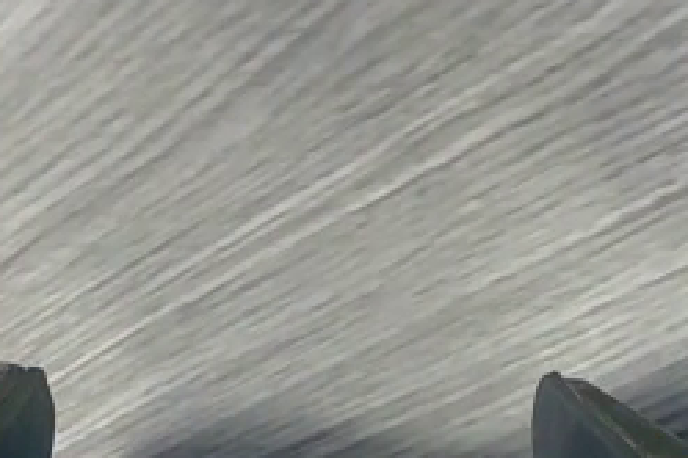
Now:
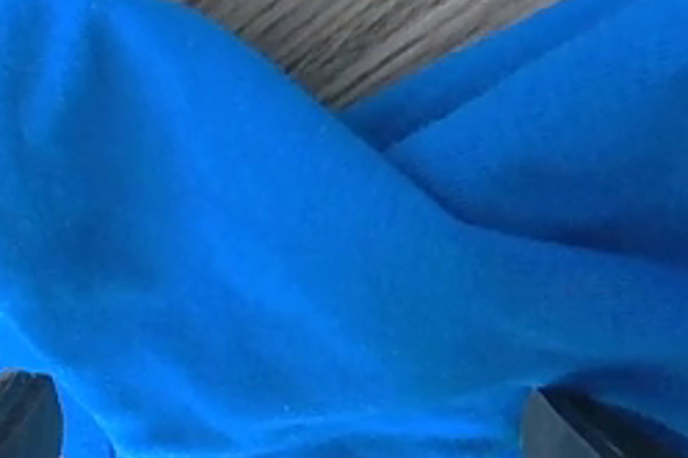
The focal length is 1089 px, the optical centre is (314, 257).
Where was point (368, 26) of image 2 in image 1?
[255, 202]
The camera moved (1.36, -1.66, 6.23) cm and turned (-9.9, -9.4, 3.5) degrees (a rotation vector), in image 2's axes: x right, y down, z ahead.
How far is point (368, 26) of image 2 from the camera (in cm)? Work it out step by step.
In image 1: (255, 202)
Lens distortion: small
Corrected for the turn = (255, 202) rotated by (9.9, 9.4, -3.5) degrees = (426, 7)
Shift in x = 426 − 368 = 58 px
Pixels from centre = 426 − 314 = 112 px
Depth = (focal length × move right − pixels from centre × move ahead) ÷ shift = (1089 × 1.36 − 112 × 6.23) ÷ 58 = (1481.04 − 697.76) ÷ 58 = 783.28 ÷ 58 = 13.5 cm
